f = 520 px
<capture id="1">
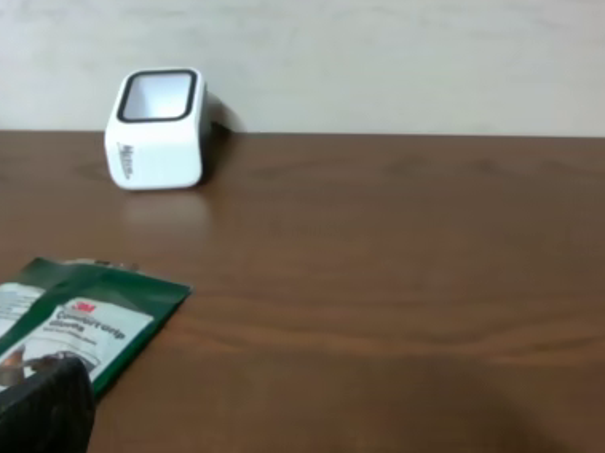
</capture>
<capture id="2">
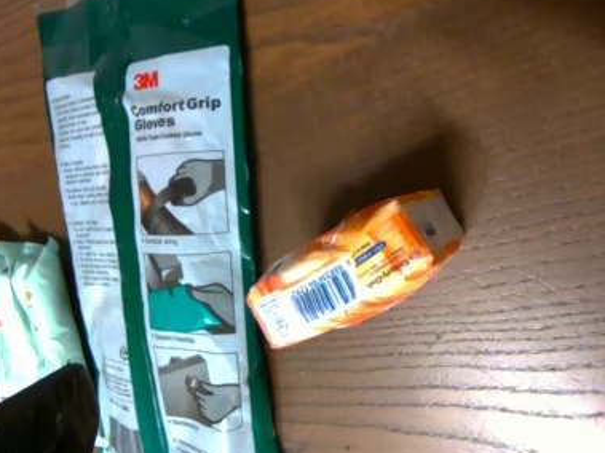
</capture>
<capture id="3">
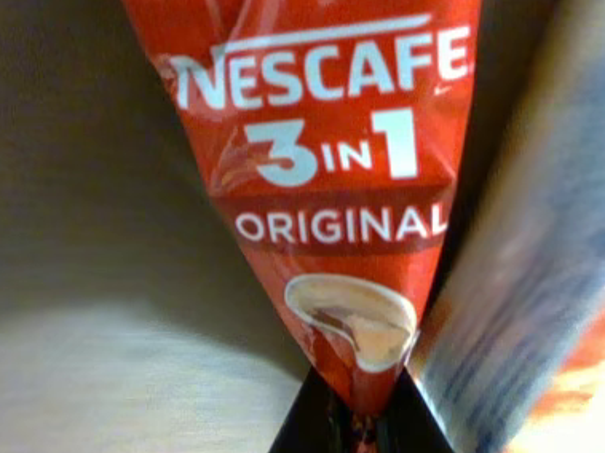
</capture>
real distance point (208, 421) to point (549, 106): 8.9 centimeters
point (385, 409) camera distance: 7.6 centimeters
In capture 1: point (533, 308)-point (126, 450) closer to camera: Point (126, 450)
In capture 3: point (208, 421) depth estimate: 10.8 centimeters
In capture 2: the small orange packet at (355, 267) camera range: 17.3 centimeters
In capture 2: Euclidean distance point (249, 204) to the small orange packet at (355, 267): 8.4 centimeters
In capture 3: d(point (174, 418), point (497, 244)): 7.2 centimeters
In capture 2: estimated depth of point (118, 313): 28.9 centimeters
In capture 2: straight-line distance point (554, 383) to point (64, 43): 29.4 centimeters
